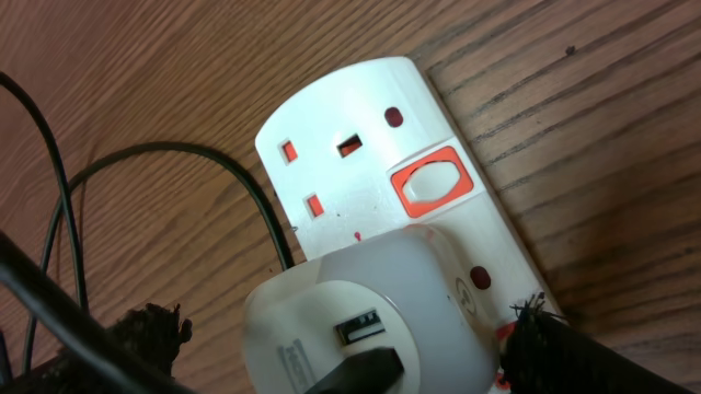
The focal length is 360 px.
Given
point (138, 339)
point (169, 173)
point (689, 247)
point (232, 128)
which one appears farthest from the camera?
point (169, 173)

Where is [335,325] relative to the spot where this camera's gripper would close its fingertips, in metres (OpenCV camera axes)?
(-0.003, -0.004, -0.009)

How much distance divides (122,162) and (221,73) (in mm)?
96

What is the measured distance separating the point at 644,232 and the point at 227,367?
190 mm

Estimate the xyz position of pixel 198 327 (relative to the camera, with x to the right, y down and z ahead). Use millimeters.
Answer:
(-82, 73, 195)

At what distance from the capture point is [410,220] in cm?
10.9

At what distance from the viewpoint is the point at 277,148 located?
131mm

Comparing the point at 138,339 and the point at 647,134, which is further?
the point at 647,134

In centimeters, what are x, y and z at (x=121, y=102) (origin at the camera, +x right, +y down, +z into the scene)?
(-13.8, -5.7, 21.5)

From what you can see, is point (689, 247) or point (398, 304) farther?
point (689, 247)

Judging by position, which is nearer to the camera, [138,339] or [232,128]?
[138,339]

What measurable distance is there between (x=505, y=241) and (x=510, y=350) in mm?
30

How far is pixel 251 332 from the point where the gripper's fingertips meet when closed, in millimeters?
27

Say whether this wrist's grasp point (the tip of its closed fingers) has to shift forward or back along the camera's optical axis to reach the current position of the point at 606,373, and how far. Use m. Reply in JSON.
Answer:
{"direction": "back", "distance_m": 0.032}

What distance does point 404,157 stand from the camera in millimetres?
110

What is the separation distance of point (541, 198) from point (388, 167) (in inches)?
2.05

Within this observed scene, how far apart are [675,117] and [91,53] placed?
0.968 feet

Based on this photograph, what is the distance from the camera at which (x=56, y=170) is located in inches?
9.34

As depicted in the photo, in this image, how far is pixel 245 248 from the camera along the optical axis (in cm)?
17.6

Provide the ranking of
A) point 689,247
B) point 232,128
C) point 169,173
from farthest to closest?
point 169,173 → point 232,128 → point 689,247

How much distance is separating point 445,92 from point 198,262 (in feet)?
0.496

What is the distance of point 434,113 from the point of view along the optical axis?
0.362ft

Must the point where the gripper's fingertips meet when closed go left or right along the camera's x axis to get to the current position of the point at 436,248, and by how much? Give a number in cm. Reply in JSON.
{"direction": "right", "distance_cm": 2.1}

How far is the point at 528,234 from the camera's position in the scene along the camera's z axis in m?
0.118

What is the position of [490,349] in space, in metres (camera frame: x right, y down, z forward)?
(0.032, 0.035, 0.080)

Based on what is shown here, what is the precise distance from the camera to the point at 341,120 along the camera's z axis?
0.388ft

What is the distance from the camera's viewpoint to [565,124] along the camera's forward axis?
0.112 m
